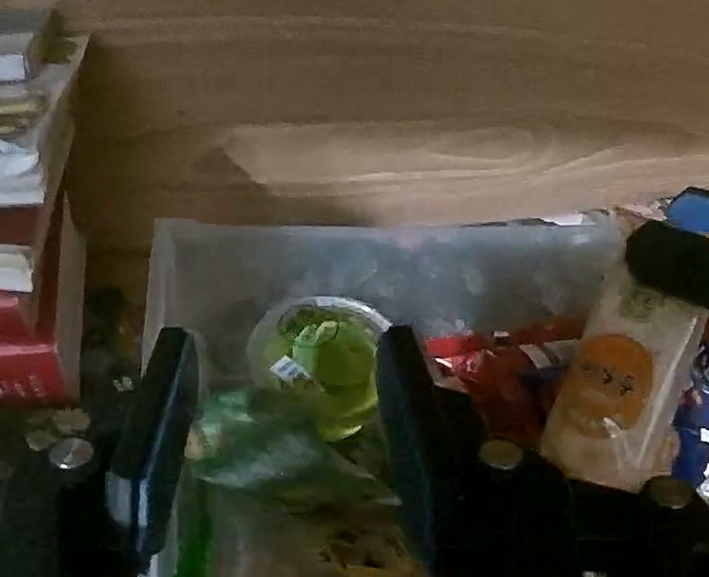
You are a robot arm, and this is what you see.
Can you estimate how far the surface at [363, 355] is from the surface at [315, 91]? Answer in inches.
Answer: Around 4.9 inches.
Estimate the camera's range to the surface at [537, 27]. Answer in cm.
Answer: Around 26.2 centimetres.
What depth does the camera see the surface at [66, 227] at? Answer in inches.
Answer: Around 9.3 inches.
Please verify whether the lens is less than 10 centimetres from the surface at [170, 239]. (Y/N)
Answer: N.
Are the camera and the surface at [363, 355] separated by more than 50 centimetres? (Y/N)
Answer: N.
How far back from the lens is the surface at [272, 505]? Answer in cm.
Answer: Around 15.7 centimetres.
